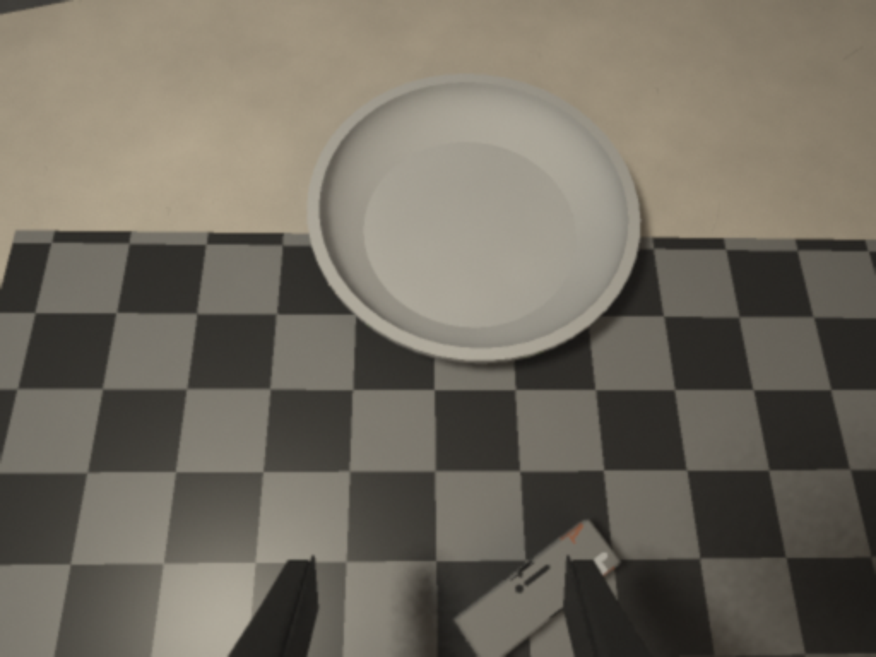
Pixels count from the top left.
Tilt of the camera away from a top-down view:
23 degrees
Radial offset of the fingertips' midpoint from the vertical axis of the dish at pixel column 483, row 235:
15.2 centimetres
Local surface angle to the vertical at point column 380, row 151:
54 degrees
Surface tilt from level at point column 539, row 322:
35 degrees
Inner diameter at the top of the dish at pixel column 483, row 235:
12.9 centimetres
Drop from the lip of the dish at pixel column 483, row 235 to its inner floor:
2.1 centimetres
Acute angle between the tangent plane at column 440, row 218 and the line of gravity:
90 degrees
